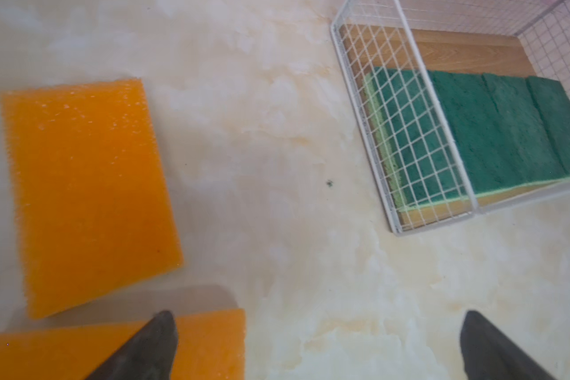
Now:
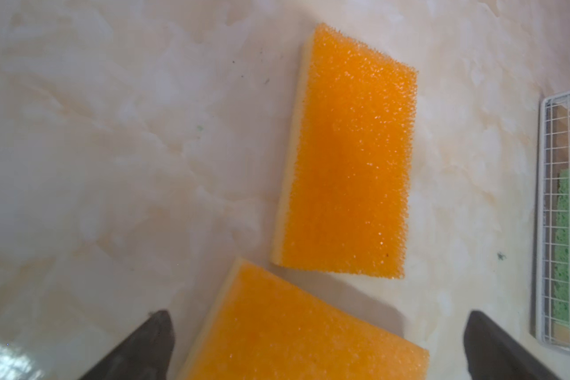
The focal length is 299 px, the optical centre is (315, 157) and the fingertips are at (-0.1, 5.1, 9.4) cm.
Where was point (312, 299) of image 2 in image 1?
[74, 331]
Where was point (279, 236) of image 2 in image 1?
[26, 295]
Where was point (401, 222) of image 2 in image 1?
[166, 215]
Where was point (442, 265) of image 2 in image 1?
[262, 223]
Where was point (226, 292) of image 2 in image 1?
out of view
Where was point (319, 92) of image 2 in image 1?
[24, 150]
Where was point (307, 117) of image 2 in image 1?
[19, 178]
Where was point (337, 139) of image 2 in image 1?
[60, 181]
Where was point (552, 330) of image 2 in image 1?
[406, 218]
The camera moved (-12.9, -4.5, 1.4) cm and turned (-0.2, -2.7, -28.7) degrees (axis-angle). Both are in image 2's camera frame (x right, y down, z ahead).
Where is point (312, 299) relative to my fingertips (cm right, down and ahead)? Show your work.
In image 1: (74, 331)
Lens distortion: small
With the camera's turn undone = (74, 331) rotated by (0.2, 2.7, 28.7) degrees = (46, 195)
Shift in x = 46 - 312 = -266 px
Pixels from centre = 46 - 315 = -269 px
Depth = (focal length * move right - pixels from centre * move ahead) / shift = (299 * (-12.9) - (-269) * 1.4) / (-266) = (-3857.1 - (-376.6)) / (-266) = -3480.5 / (-266) = 13.1 cm
Right of the camera: about -0.1 cm
Down from the camera: about 5.8 cm
From the fingertips = (right, down, depth) - fingertips = (-0.1, 5.8, 13.1) - (-0.1, 5.1, 9.4) = (0.0, 0.7, 3.7) cm
Between the fingers? no
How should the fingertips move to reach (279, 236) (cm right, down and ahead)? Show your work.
In image 1: (26, 295)
Lens distortion: small
With the camera's turn undone = (26, 295) rotated by (0.2, 2.7, 28.7) degrees = (24, 142)
Shift in x = 24 - 279 = -255 px
Pixels from centre = 24 - 315 = -291 px
Depth = (focal length * move right - pixels from centre * move ahead) / shift = (299 * (-12.9) - (-291) * 1.4) / (-255) = (-3857.1 - (-407.4)) / (-255) = -3449.7 / (-255) = 13.5 cm
Right of the camera: about -1.6 cm
Down from the camera: about 3.4 cm
From the fingertips = (right, down, depth) - fingertips = (-1.6, 3.4, 13.5) - (-0.1, 5.1, 9.4) = (-1.5, -1.7, 4.1) cm
Between the fingers? no
